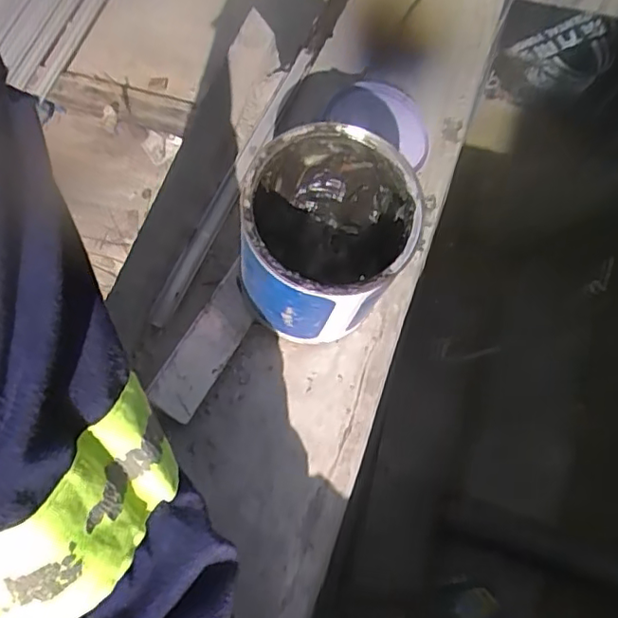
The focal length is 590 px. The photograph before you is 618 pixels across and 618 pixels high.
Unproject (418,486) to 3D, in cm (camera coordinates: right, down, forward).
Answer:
(25.7, 41.7, 139.2)

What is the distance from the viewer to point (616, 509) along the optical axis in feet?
4.613

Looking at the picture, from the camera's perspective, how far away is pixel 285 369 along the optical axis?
0.424 meters

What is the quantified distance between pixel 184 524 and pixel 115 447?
4.6 centimetres

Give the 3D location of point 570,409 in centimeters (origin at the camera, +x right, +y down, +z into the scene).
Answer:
(64.9, 25.1, 147.6)

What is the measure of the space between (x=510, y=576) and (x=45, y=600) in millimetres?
1283

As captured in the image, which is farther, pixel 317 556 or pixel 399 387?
pixel 399 387

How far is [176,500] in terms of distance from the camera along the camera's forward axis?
0.246 m

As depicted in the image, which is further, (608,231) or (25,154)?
(608,231)

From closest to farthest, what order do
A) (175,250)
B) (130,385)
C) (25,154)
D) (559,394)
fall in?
(25,154)
(130,385)
(175,250)
(559,394)

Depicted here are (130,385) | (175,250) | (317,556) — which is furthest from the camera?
(175,250)

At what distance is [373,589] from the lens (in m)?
1.334

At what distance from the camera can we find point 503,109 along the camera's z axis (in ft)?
4.723

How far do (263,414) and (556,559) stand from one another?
1.099 meters

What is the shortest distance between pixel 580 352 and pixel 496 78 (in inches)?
27.77

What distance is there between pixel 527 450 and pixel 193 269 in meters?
1.229

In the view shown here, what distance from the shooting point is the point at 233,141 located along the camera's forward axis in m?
0.494

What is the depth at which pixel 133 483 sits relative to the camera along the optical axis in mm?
233

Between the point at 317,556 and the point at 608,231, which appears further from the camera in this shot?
the point at 608,231

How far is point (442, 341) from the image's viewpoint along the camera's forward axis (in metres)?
1.489

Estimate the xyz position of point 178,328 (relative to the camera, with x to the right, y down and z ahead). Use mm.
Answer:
(-94, 14, 430)

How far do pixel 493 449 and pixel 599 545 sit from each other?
11.75 inches

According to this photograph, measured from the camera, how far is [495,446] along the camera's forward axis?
143.1cm
